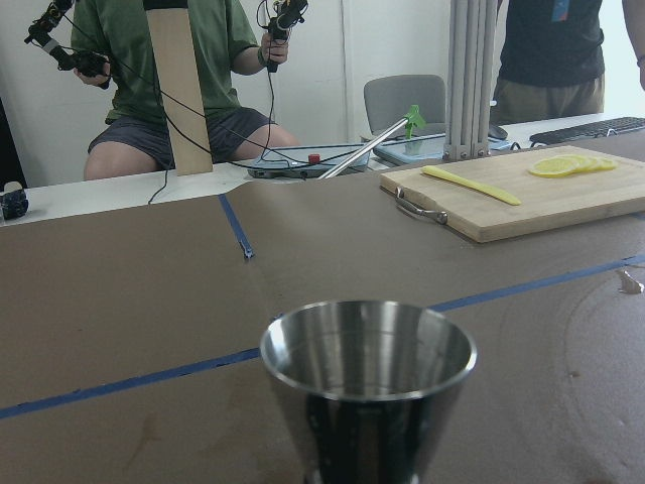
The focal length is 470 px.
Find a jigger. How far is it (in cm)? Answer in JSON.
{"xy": [368, 374], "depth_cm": 21.5}
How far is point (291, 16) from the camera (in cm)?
124.3
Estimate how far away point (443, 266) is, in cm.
41.1
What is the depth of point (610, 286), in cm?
36.1
